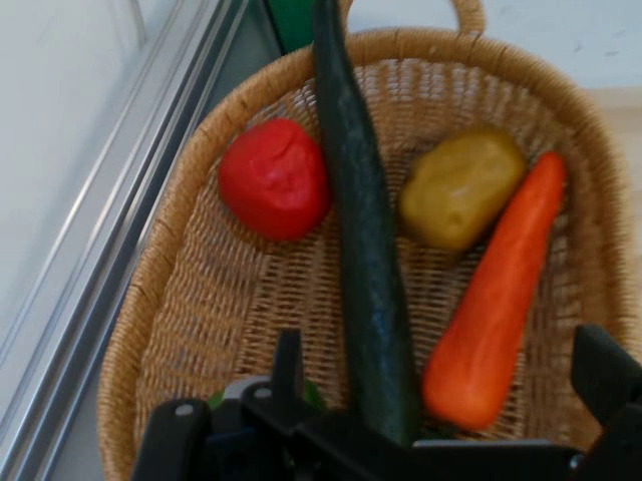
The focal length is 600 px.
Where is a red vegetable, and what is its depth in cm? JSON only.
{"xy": [272, 178], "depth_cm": 36.6}
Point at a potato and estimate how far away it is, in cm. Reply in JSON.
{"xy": [461, 187], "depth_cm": 34.9}
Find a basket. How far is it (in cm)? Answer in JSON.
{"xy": [191, 302], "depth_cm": 37.6}
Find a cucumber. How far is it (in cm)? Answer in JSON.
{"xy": [360, 250], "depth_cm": 33.7}
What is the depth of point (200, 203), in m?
0.390
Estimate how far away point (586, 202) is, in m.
0.339
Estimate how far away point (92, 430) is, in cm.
39.3
